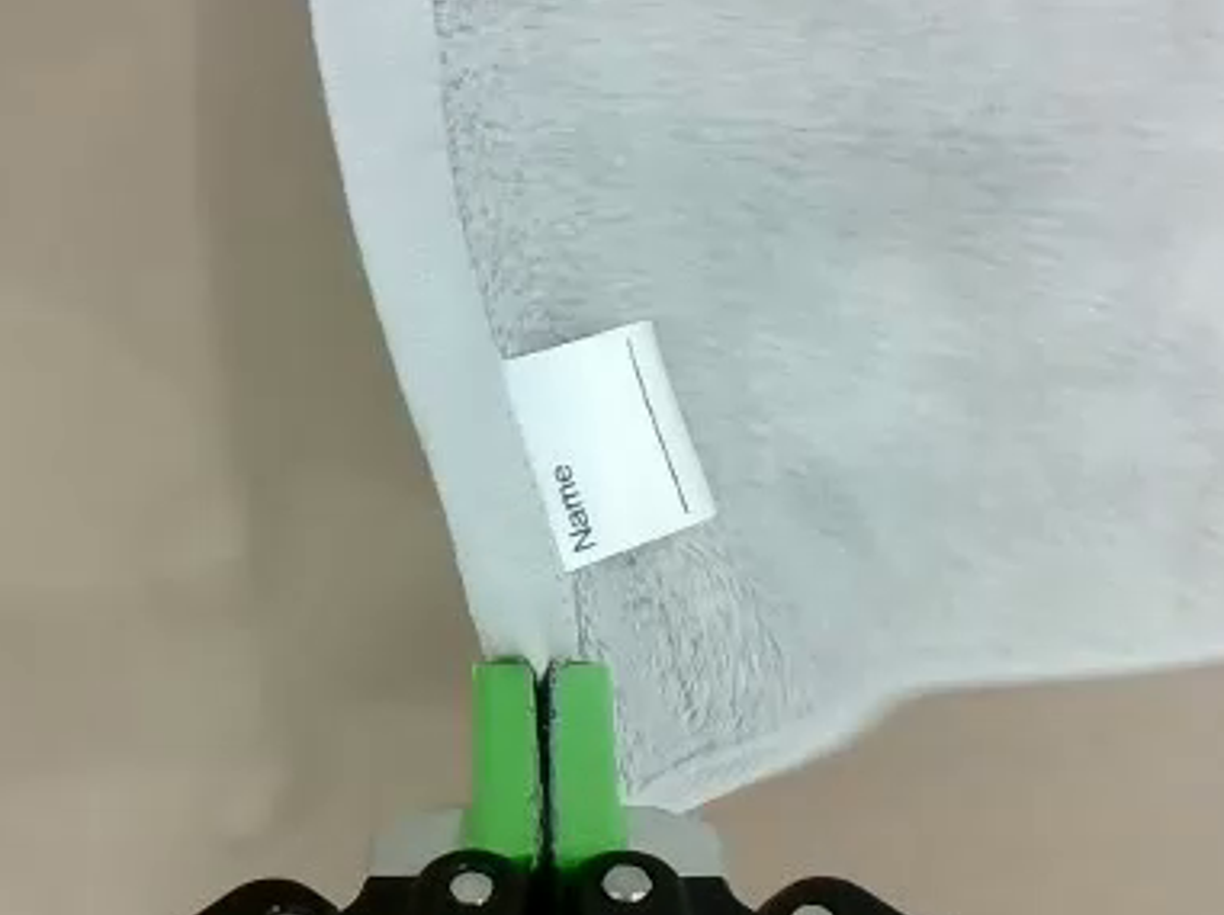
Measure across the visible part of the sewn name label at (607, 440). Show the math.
Real span ~ 3.5 cm
Edges: (576, 341), (640, 546)
Span in pixels = sqrt((640 - 576)**2 + (546 - 341)**2) = 215 px
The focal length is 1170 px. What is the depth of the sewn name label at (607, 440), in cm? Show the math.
Distance from the camera = focal length * real span / span in pixels = 1170 * 3.5 / 215 = 19.0 cm
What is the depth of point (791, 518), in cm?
20.1
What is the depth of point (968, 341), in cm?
19.0
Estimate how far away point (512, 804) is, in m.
0.12
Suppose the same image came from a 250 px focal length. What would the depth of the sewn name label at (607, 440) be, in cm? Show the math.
Distance from the camera = focal length * real span / span in pixels = 250 * 3.5 / 215 = 4.1 cm
